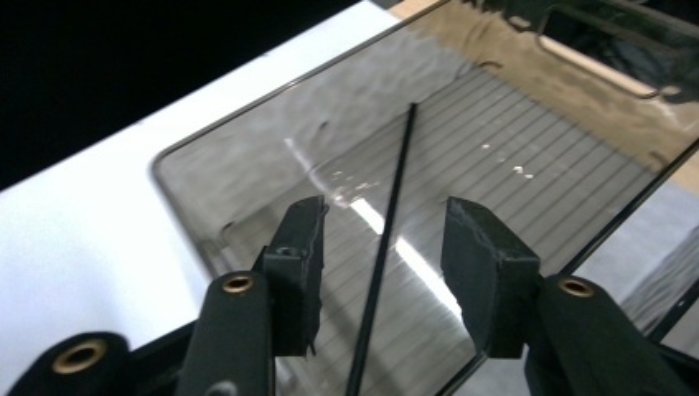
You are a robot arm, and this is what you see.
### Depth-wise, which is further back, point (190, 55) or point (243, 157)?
point (190, 55)

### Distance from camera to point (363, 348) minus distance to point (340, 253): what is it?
-3.0 cm

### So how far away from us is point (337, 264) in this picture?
21.4 cm

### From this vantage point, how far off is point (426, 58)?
24.9 cm

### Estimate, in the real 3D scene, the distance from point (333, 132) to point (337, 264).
8.7 cm

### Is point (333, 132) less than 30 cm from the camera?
yes

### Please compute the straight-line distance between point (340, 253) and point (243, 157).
8.0 cm

